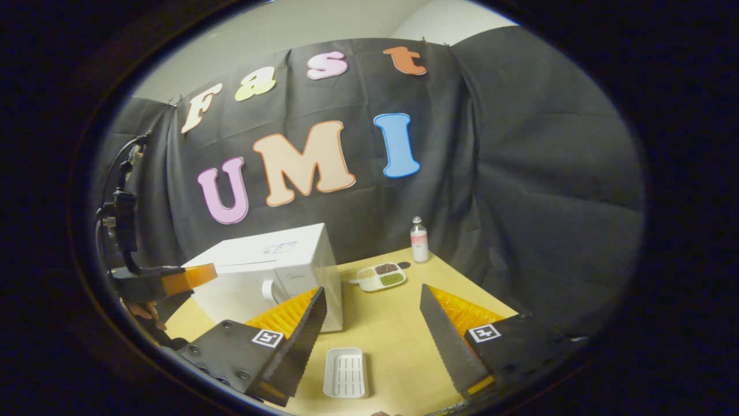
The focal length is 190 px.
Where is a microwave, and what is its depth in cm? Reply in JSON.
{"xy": [272, 272], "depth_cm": 29.8}
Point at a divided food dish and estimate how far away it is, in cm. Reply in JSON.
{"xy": [381, 276], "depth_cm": 60.1}
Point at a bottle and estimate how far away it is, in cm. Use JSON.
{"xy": [419, 239], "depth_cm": 62.7}
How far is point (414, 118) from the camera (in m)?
0.671
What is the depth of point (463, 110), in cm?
68.2
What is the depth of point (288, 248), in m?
0.390
